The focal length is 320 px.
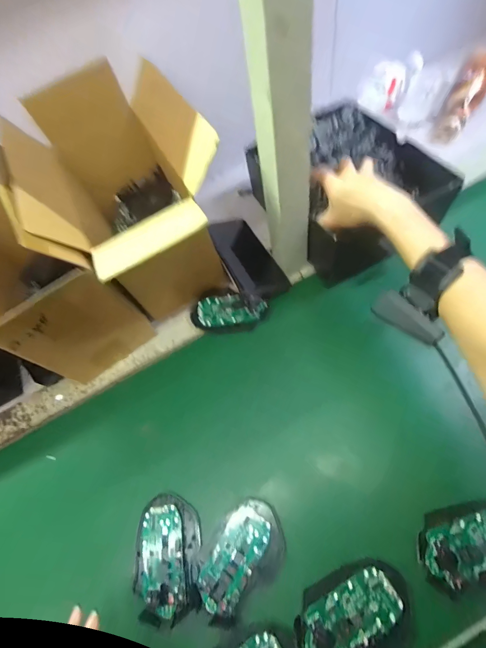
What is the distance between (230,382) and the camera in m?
0.569

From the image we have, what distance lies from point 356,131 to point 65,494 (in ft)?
2.312

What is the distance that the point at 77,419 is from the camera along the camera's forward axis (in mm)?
482

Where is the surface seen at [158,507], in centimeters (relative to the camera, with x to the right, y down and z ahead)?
(-10.1, 22.0, 37.8)

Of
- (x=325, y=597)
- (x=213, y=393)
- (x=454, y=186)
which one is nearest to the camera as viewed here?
(x=325, y=597)

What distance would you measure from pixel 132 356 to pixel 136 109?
34.8 centimetres

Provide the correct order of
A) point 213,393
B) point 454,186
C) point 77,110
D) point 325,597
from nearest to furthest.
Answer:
point 325,597 → point 454,186 → point 77,110 → point 213,393

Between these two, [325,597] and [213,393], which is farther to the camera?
[213,393]

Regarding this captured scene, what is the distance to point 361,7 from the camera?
1.846 ft

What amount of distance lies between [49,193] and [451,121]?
64.0 centimetres

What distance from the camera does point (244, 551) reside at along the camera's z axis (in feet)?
1.126

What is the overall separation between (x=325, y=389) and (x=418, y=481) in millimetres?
174

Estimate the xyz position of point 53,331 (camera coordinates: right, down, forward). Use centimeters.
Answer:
(-22.0, 0.9, 36.7)

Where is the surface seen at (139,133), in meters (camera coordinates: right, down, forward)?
(-0.160, -0.295, 0.490)

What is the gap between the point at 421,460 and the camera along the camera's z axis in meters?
0.402

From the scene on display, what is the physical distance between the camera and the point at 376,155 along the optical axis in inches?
18.52

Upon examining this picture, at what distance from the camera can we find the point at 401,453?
42.6 cm

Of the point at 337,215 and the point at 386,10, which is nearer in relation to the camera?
the point at 337,215

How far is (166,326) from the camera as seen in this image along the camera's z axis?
1.577 ft

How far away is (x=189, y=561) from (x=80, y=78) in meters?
0.607

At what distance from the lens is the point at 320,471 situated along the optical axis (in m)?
0.495

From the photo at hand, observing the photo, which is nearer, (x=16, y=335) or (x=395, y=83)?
(x=16, y=335)

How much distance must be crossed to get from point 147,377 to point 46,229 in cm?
29.1
